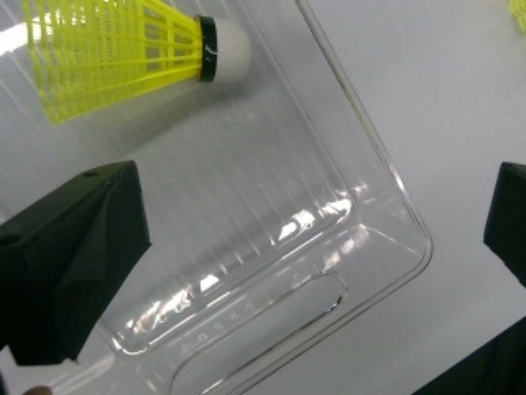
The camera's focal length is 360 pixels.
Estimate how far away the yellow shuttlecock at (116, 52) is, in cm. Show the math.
Actual size ≈ 7.6 cm
Endpoints: (31, 62), (245, 37)
Size in pixels = √((245 − 31)² + (62 − 37)²) = 215 px
Distance = focal length × actual size / size in pixels = 360 × 7.6 / 215 = 12.7 cm
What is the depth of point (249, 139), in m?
0.18
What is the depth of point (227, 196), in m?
0.19
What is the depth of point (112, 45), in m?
0.12
